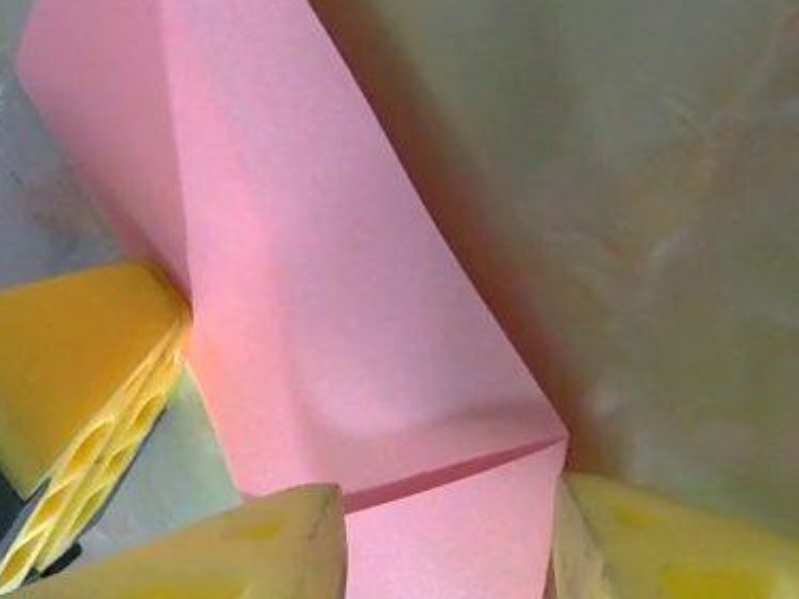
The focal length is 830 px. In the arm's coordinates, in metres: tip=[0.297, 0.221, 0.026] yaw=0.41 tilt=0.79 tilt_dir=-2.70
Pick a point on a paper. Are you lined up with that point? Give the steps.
Paper: pixel (188, 79)
Spot straight below the gripper: (521, 458)
Error right in the image ≈ -0.063 m
Error up in the image ≈ 0.035 m
Image right, in the arm's axes = (cos(yaw), sin(yaw)) = (cos(0.41), sin(0.41)) = (0.917, 0.399)
Image up, in the arm's axes = (-sin(yaw), cos(yaw)) = (-0.399, 0.917)
Move = error right * image right + error up * image up = -0.063 * (0.917, 0.399) + 0.035 * (-0.399, 0.917) = (-0.072, 0.007) m
New position = tip + move = (0.297, 0.221) + (-0.072, 0.007) = (0.225, 0.228) m
Length of the move = sqrt((-0.072)^2 + 0.007^2) = 0.072 m
Lined up (within 0.02 m)? 0.072 >= 0.02, so no
